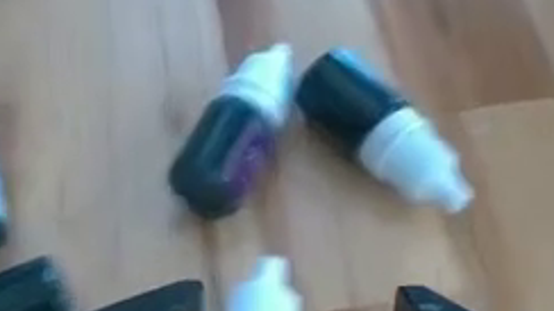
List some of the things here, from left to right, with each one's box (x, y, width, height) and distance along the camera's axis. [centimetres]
- small dropper bottle: [168, 43, 125, 175]; 16.8 cm
- small dropper bottle: [295, 48, 180, 165]; 17.7 cm

